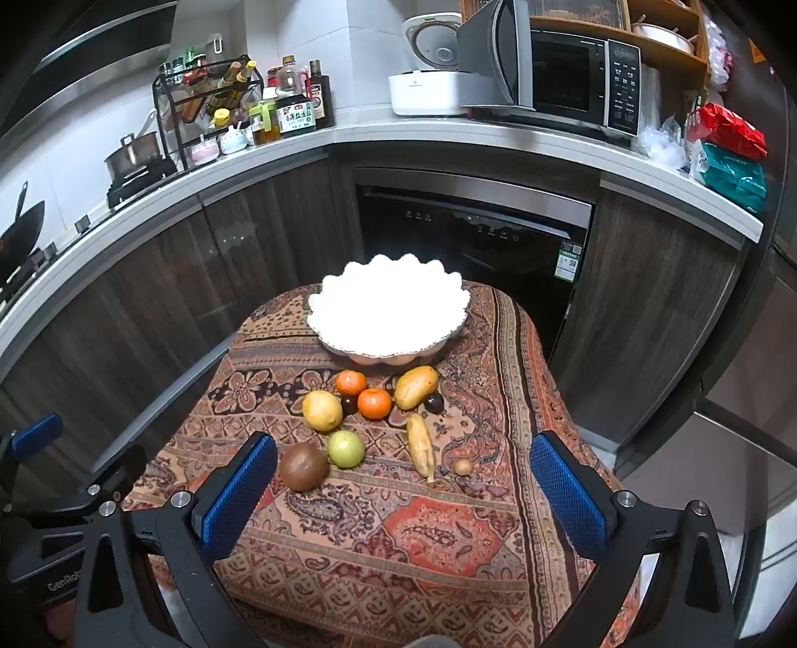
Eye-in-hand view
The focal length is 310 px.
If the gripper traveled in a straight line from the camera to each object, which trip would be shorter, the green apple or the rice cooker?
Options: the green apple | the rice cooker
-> the green apple
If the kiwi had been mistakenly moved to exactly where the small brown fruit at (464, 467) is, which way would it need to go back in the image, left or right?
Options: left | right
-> left
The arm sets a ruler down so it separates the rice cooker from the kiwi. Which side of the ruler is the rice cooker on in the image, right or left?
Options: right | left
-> right
